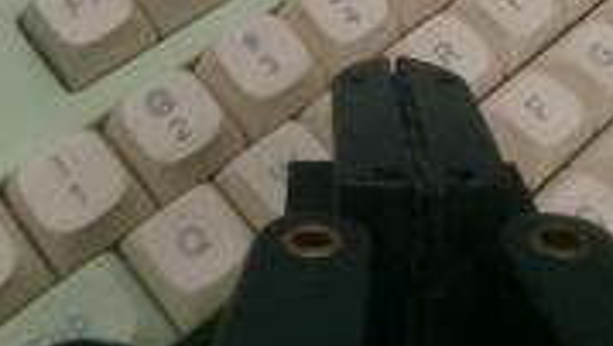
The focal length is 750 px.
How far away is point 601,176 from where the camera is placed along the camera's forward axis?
129mm

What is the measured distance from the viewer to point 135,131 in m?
0.121

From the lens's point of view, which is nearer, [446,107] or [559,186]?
[446,107]

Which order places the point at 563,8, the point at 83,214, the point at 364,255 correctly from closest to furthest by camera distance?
the point at 364,255 < the point at 83,214 < the point at 563,8

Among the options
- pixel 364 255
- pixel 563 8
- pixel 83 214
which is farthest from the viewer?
pixel 563 8

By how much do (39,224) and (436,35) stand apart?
0.250 ft

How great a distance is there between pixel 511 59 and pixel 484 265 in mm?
75

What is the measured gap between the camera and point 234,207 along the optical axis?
0.124 meters

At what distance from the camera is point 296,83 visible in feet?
0.424

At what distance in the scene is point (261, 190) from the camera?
0.122m

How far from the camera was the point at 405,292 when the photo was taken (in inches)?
3.05

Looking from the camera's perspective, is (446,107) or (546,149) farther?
(546,149)

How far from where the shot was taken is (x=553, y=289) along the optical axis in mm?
63

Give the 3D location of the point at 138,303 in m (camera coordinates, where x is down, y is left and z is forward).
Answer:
(0.019, 0.025, 0.114)

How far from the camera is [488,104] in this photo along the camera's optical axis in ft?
0.440

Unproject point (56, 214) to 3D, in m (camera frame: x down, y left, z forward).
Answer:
(0.006, 0.038, 0.115)

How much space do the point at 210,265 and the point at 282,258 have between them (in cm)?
5.0

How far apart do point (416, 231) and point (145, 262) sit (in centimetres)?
5.5

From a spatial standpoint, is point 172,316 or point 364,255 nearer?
point 364,255

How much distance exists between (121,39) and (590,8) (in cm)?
9.4

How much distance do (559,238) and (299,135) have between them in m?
0.063

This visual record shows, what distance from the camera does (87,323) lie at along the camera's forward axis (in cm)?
11.1

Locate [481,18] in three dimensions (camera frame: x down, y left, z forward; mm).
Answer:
(-30, -34, 140)
